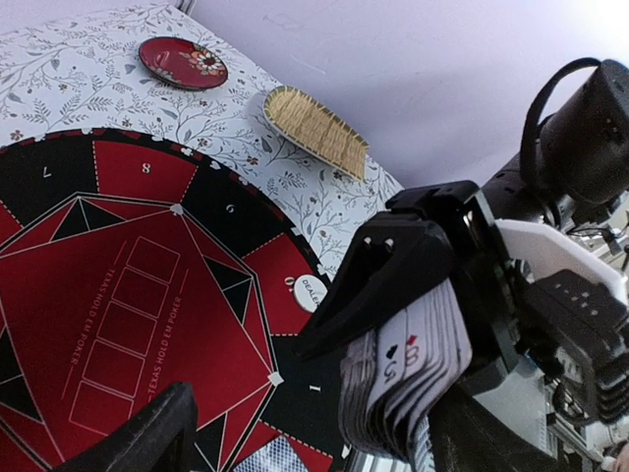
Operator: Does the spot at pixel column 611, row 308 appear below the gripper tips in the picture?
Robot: No.
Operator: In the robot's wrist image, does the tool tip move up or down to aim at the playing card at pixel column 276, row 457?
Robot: Down.
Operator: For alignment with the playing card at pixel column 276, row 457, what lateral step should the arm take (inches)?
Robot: Left: 1.3 inches.
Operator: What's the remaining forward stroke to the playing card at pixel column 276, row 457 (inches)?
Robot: About 3.0 inches.
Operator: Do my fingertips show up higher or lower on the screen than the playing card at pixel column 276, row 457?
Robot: Higher.
